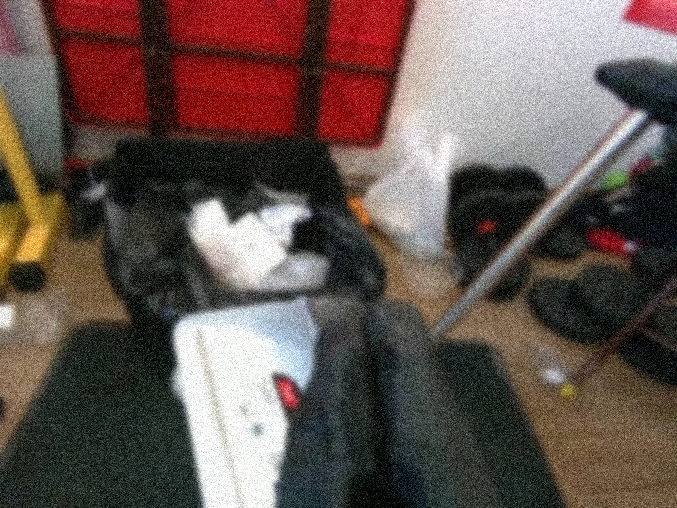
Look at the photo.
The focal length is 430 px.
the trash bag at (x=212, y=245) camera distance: 34.2 in
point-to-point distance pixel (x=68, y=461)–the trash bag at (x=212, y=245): 17.0 in
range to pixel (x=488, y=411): 35.3 in
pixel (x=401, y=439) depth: 2.5 in
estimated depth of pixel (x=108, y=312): 36.7 in
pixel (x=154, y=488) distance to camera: 26.9 in
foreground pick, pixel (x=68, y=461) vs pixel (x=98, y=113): pixel (x=68, y=461)
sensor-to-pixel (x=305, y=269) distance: 32.9 in
